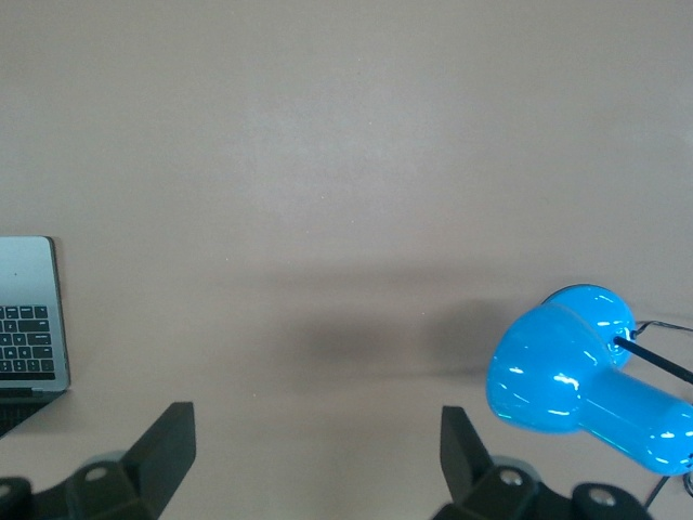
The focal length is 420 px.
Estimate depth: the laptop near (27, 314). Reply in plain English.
It's about 548 millimetres away.
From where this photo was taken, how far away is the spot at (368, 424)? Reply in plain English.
Somewhere near 581 millimetres.
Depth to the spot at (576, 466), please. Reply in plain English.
That's 594 millimetres.
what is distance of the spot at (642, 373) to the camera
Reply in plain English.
The spot at (642, 373) sits about 575 millimetres away.
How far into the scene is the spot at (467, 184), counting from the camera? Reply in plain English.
Around 533 millimetres.
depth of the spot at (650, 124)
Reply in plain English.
It's about 523 millimetres away.
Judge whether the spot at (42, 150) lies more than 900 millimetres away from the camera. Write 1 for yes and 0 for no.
0
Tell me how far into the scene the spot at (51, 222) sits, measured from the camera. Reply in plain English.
The camera is 539 millimetres from the spot at (51, 222).
